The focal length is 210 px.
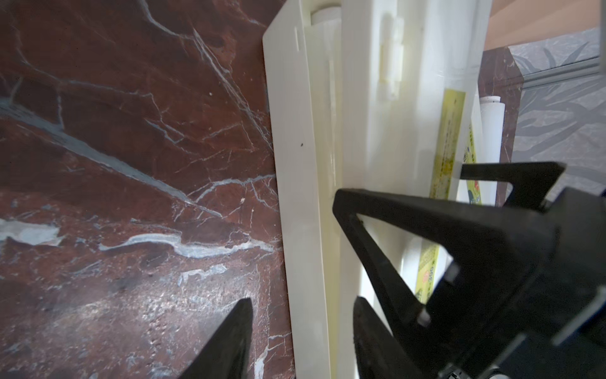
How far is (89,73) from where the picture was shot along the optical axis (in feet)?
0.424

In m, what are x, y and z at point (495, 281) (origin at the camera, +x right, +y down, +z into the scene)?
(0.056, 0.025, 0.061)

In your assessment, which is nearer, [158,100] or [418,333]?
[418,333]

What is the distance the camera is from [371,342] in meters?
0.070

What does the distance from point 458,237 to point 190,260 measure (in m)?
0.175

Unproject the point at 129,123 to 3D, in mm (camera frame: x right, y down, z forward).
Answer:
(-115, -41, 141)

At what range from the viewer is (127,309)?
14.9 centimetres

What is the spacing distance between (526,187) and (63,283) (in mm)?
278

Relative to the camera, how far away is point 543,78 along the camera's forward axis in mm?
627

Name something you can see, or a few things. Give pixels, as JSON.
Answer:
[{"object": "lid", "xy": [367, 137]}]

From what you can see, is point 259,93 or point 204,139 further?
point 259,93

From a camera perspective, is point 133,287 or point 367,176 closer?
point 367,176

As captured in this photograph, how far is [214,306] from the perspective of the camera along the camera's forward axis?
0.182 m

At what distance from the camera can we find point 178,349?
0.169 metres

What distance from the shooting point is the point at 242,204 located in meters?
0.188

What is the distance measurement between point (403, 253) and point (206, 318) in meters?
0.164

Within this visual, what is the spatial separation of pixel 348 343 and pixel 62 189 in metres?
0.205

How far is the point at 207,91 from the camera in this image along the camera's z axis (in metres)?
0.165
